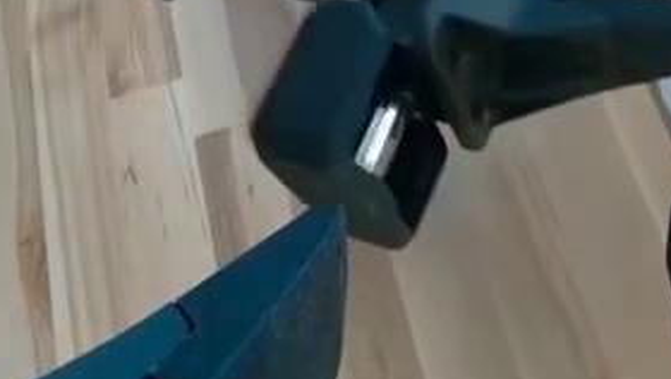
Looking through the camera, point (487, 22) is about six inches away.
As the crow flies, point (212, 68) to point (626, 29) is thirteen inches.
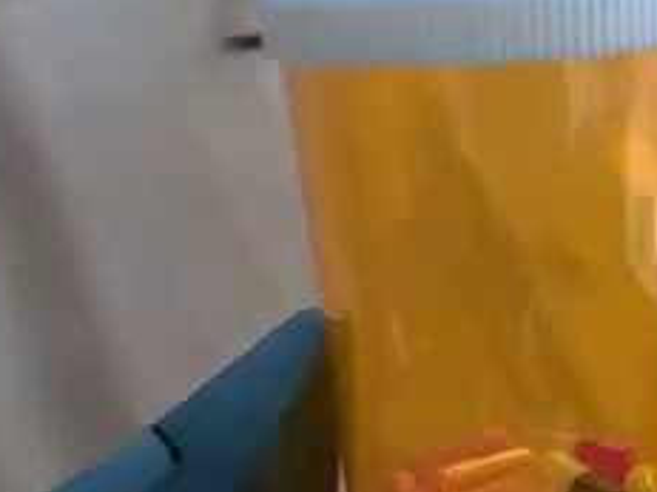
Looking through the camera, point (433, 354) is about three inches away.
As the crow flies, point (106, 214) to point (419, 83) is seventeen inches.
